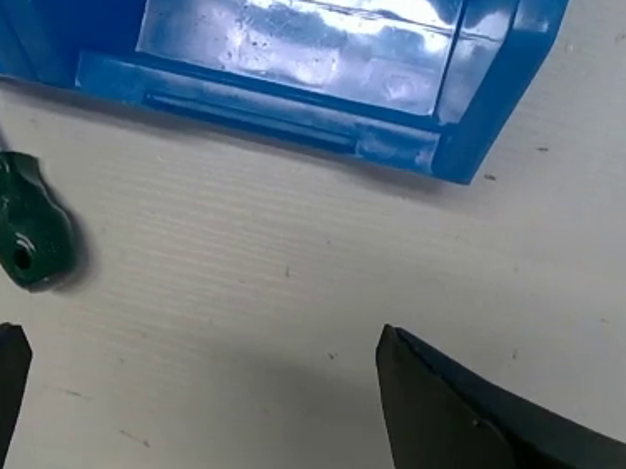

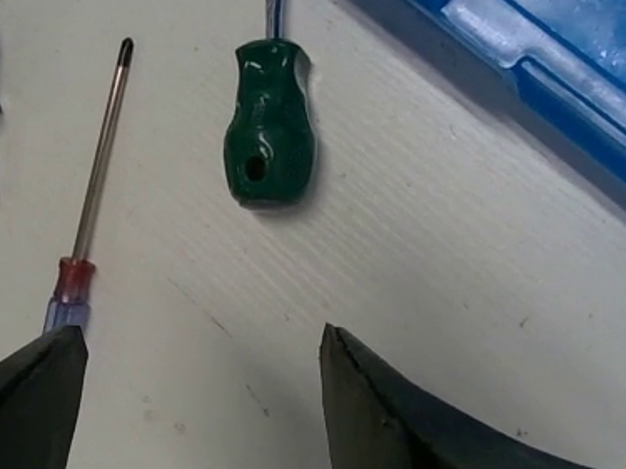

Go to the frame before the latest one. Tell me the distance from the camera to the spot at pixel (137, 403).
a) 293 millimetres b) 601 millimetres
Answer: a) 293 millimetres
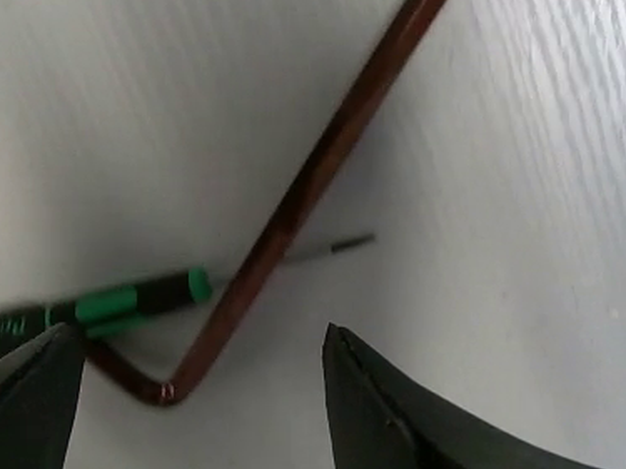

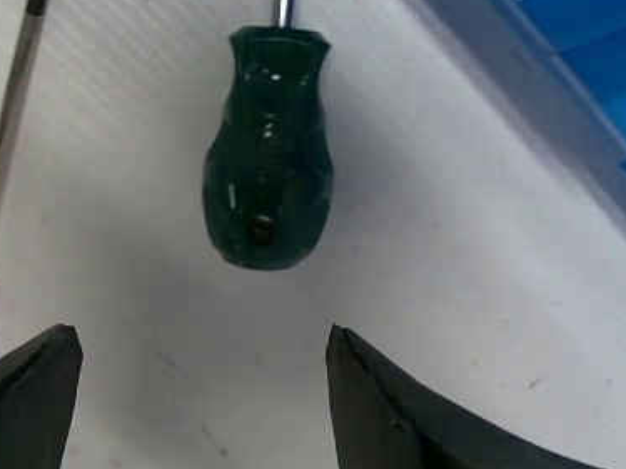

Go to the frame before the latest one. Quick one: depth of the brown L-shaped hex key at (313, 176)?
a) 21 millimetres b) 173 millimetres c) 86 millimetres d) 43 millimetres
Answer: b) 173 millimetres
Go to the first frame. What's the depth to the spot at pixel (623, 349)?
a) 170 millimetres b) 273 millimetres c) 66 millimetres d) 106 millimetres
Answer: b) 273 millimetres
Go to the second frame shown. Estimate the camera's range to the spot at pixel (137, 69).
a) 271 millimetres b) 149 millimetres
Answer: a) 271 millimetres
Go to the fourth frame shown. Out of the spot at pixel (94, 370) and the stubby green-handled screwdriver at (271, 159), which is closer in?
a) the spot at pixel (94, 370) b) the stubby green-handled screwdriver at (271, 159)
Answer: b) the stubby green-handled screwdriver at (271, 159)
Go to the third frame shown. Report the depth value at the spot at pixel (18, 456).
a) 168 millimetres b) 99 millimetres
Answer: b) 99 millimetres
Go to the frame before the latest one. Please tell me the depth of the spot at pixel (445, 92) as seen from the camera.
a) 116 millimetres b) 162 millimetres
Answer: b) 162 millimetres
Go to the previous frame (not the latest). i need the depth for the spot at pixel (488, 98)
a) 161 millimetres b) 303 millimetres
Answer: a) 161 millimetres
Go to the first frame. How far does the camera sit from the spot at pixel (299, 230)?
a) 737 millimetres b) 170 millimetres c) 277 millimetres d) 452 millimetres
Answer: c) 277 millimetres
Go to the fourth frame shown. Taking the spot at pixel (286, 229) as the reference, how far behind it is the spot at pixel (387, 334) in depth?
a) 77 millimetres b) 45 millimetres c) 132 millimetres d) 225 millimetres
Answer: b) 45 millimetres
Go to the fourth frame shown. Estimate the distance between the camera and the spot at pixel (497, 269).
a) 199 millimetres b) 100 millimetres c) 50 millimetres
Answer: a) 199 millimetres
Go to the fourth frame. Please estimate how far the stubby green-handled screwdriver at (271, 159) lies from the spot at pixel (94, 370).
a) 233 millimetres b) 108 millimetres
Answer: b) 108 millimetres
